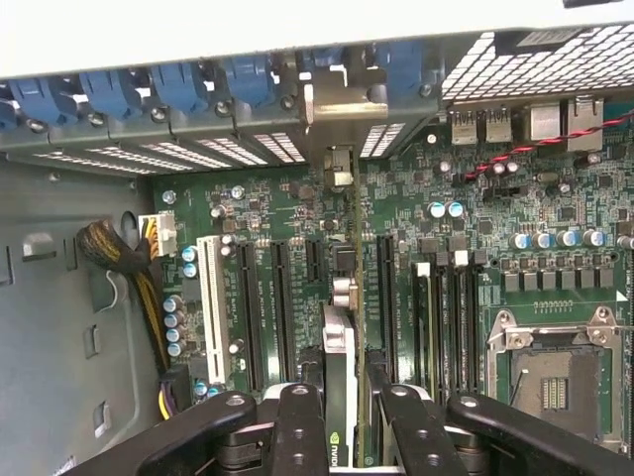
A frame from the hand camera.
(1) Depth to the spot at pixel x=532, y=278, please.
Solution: 0.215 m
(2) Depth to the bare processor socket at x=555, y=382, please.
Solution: 0.225 m
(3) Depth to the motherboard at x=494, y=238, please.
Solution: 0.222 m
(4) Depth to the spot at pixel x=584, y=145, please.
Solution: 0.187 m
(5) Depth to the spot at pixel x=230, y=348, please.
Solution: 0.227 m
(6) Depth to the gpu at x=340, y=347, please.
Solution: 0.137 m
